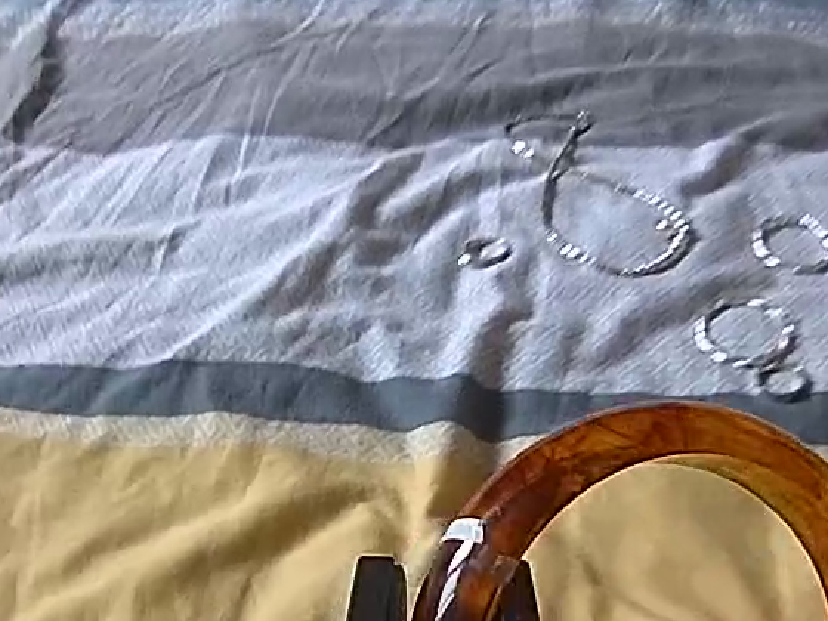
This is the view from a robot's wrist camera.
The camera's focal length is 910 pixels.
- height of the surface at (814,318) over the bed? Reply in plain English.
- Relative to the bed, the height of the surface at (814,318) is 0.0 centimeters.
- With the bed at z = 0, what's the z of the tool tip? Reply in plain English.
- The tool tip's height over the bed is 14.1 centimeters.
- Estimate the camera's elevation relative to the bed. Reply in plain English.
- The camera is 25.8 centimeters above the bed.
